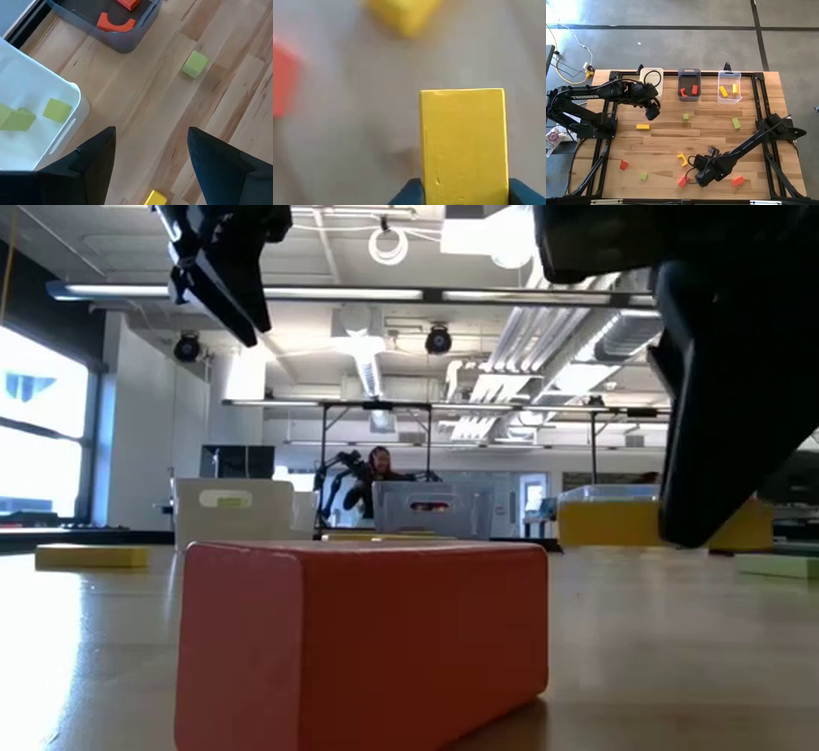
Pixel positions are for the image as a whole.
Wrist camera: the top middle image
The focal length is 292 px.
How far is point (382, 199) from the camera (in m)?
0.138
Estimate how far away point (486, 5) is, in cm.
14.1
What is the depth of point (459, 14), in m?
0.140
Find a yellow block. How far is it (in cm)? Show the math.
Location: (463, 174)
Edge pixels: (422, 179), (507, 176)
Size in pixels = √((507 - 422)² + (179 - 176)²) = 85 px
Real size ≈ 2.8 cm
Distance = focal length · real size / size in pixels = 292 · 2.8 / 85 = 9.6 cm
